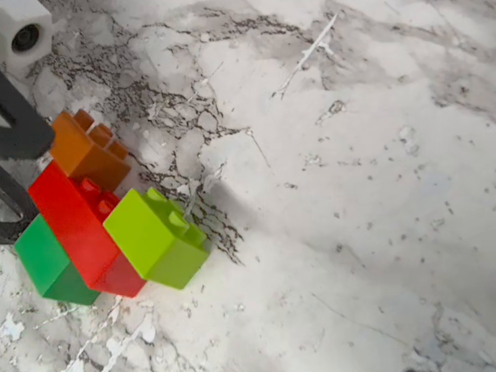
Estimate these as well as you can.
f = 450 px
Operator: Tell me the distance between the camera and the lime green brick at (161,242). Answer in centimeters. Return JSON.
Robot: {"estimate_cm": 17.1}
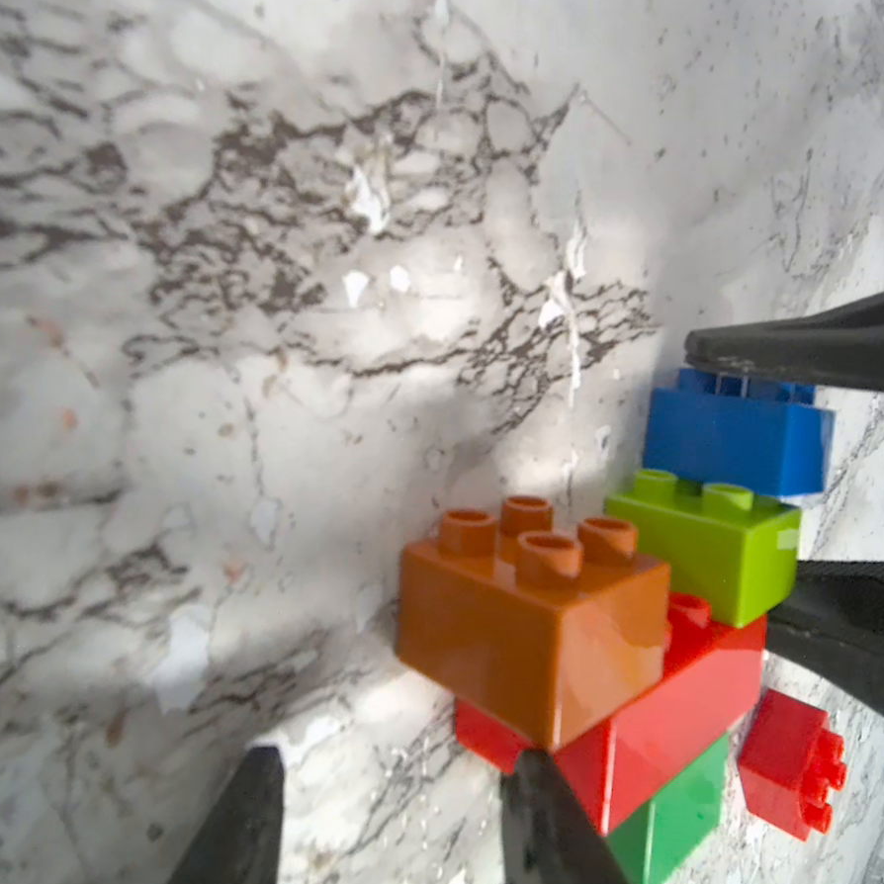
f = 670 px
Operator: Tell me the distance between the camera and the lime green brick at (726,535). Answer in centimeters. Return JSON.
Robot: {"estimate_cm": 12.9}
